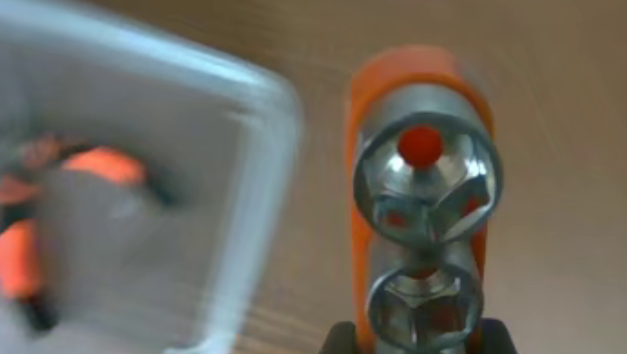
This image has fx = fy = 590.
- What is the depth value of point (200,186) (cm)? Round it. Tell me briefly.
- Approximately 36 centimetres.
- What is the depth value of point (568,142) (cm)? Round it. Tell me briefly.
- Approximately 33 centimetres.
- What is the depth value of point (96,162) (cm)? Round it. Tell me briefly.
- Approximately 37 centimetres.
- What is the depth value of point (517,240) (cm)? Round it. Tell me briefly.
- Approximately 34 centimetres.
- What is the depth value of point (328,133) (cm)? Round it. Tell me briefly.
- Approximately 35 centimetres.
